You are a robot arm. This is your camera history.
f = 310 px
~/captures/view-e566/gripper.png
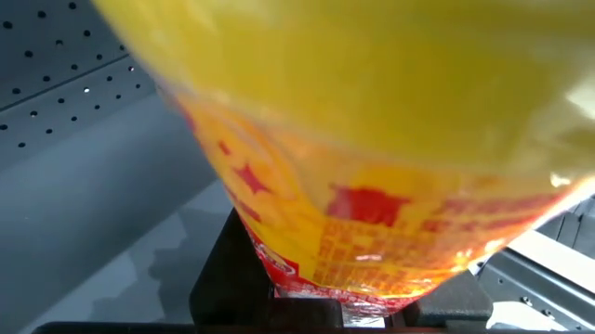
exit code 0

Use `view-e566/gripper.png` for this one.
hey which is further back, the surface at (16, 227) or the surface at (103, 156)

surface at (103, 156)

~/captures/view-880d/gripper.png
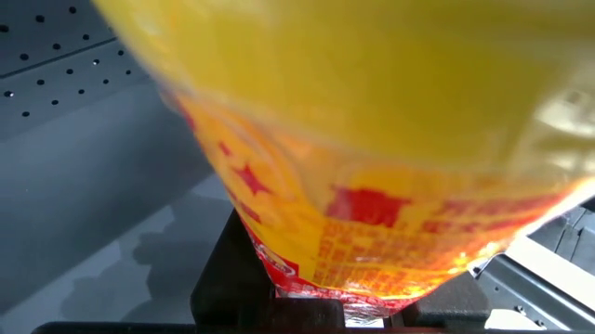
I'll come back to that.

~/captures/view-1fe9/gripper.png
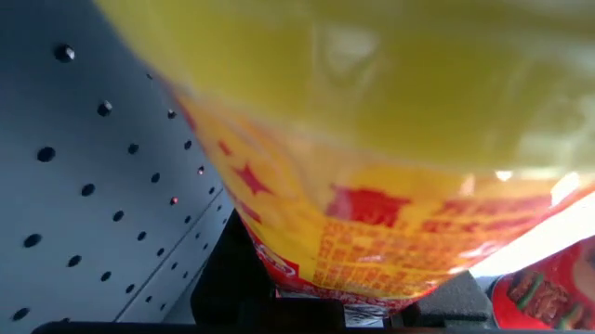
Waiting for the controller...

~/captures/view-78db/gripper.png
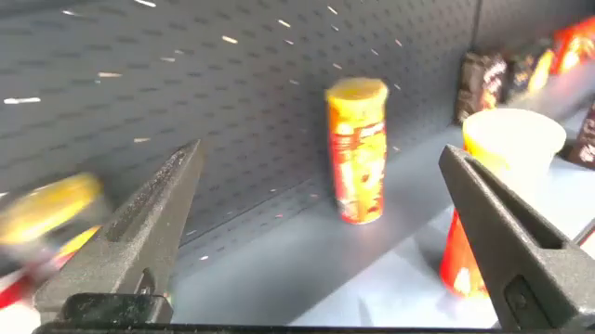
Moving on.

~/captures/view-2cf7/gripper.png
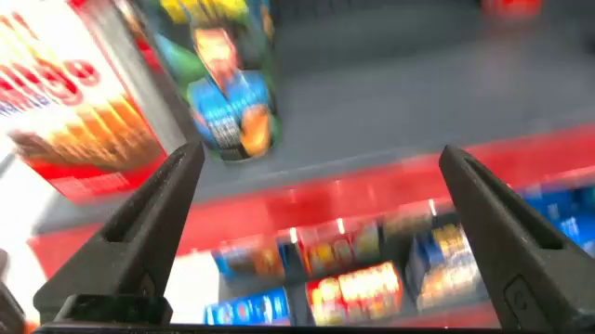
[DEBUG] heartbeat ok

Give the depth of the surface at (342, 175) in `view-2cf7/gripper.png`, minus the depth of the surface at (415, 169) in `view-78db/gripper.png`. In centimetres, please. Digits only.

-35.2

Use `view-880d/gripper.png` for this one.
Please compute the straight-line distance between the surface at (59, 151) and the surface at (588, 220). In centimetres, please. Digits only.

72.7

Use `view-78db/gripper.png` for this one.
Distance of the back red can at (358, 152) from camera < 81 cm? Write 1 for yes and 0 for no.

1

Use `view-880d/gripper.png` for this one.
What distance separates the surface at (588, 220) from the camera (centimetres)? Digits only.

48.8

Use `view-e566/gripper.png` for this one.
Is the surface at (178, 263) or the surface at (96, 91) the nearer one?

surface at (178, 263)

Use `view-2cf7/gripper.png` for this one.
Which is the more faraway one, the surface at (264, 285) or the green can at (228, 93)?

surface at (264, 285)

